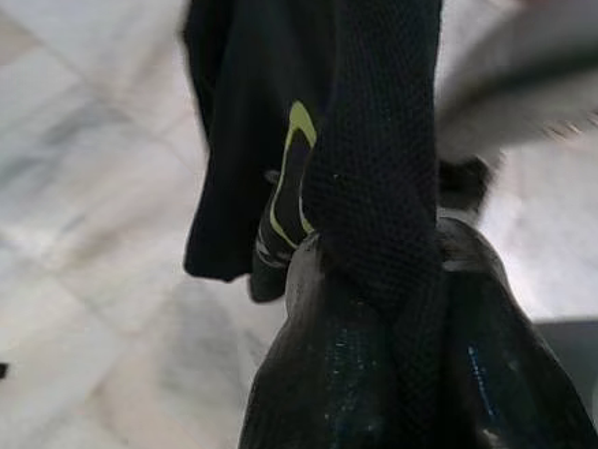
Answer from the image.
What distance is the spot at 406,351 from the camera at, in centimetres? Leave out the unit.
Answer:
6.0
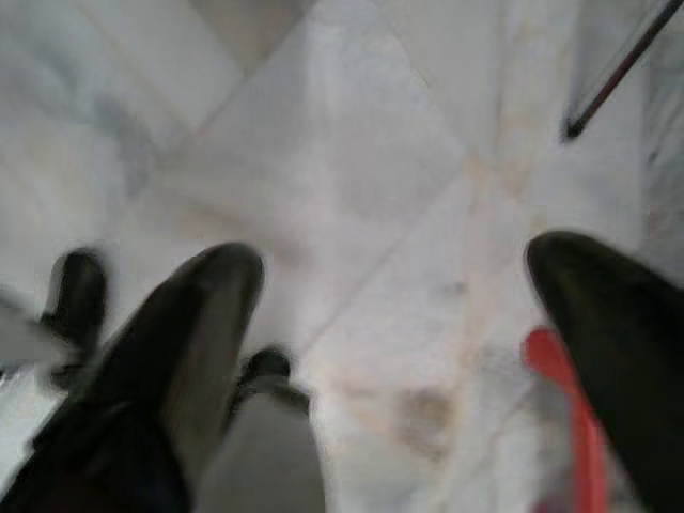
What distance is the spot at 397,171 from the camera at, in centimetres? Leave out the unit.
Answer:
64.7
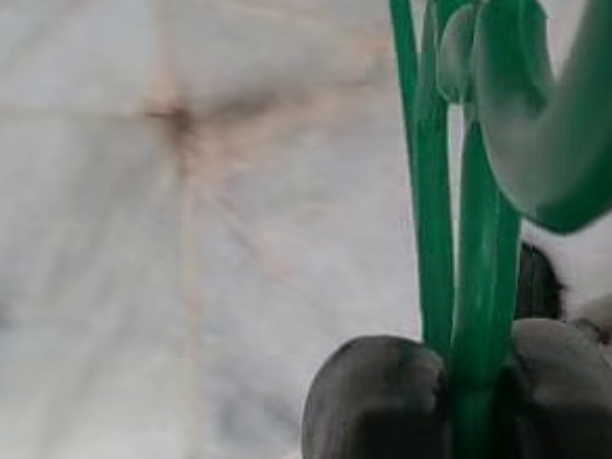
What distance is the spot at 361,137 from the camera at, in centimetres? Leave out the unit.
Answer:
63.2
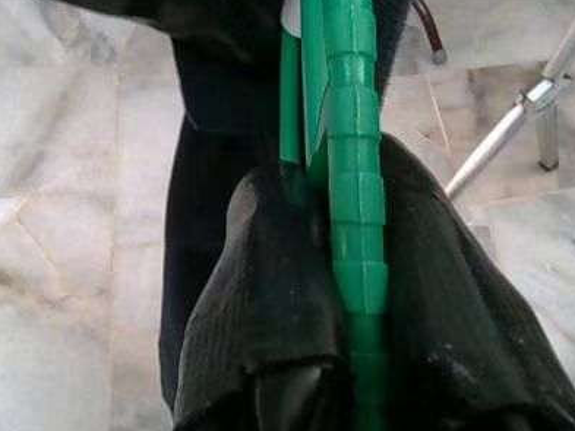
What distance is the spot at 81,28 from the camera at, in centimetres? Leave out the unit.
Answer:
114.6
